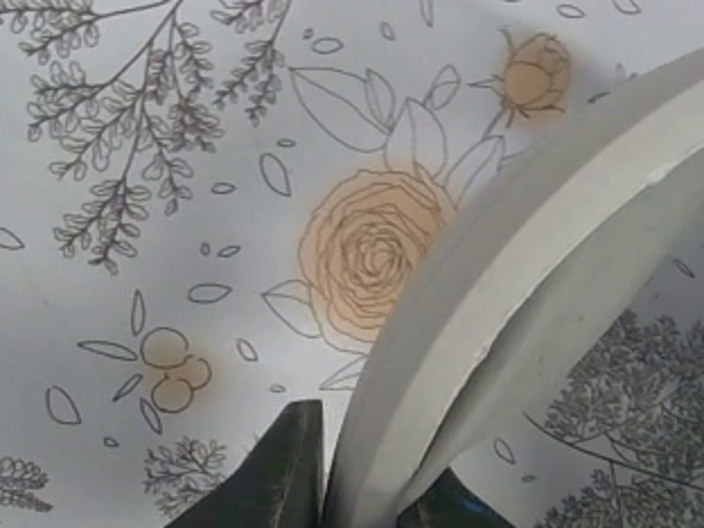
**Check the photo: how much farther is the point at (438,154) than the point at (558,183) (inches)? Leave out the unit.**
3.9

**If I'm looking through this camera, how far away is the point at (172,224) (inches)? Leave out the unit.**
7.0

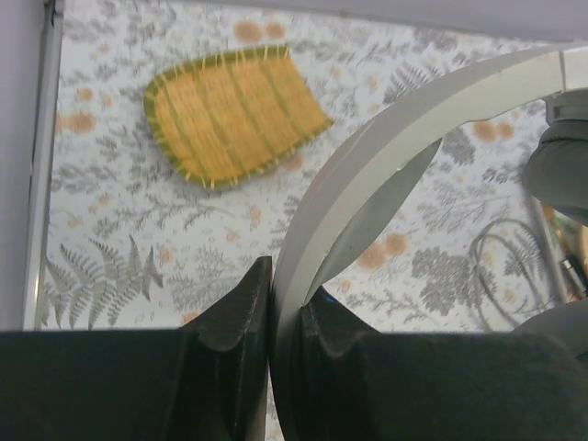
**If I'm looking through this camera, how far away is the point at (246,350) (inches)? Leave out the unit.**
2.5

